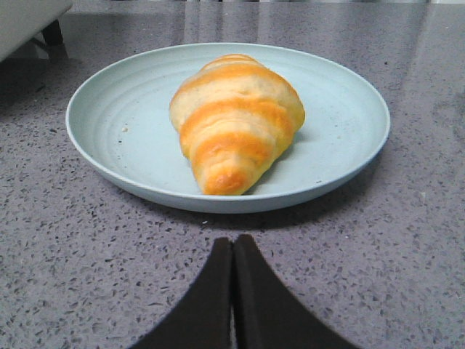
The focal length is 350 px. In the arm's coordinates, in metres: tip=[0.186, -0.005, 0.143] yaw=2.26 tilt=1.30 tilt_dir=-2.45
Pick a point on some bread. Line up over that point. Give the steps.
Bread: at (236, 114)
Going straight down, the gripper lands at: (238, 330)
Offset right in the image ≈ 0.002 m
Offset up in the image ≈ 0.098 m
Image right, in the arm's axes = (cos(yaw), sin(yaw)) = (cos(2.26), sin(2.26)) = (-0.636, 0.772)
Image up, in the arm's axes = (-sin(yaw), cos(yaw)) = (-0.772, -0.636)
Move = offset right * image right + offset up * image up = 0.002 * (-0.636, 0.772) + 0.098 * (-0.772, -0.636) = (-0.077, -0.061) m
Goal = tip + move = (0.186, -0.005) + (-0.077, -0.061) = (0.109, -0.066) m
Distance to move = sqrt((-0.077)^2 + (-0.061)^2) = 0.098 m
Lined up before the move (within 0.02 m)? 0.098 >= 0.02, so no
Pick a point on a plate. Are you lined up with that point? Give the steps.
Plate: at (118, 125)
Going straight down, the gripper lands at: (238, 330)
Offset right in the image ≈ -0.081 m
Offset up in the image ≈ 0.146 m
Image right, in the arm's axes = (cos(yaw), sin(yaw)) = (cos(2.26), sin(2.26)) = (-0.636, 0.772)
Image up, in the arm's axes = (-sin(yaw), cos(yaw)) = (-0.772, -0.636)
Move = offset right * image right + offset up * image up = -0.081 * (-0.636, 0.772) + 0.146 * (-0.772, -0.636) = (-0.061, -0.155) m
Goal = tip + move = (0.186, -0.005) + (-0.061, -0.155) = (0.125, -0.160) m
Distance to move = sqrt((-0.061)^2 + (-0.155)^2) = 0.167 m
Lined up (within 0.02 m)? 0.167 >= 0.02, so no
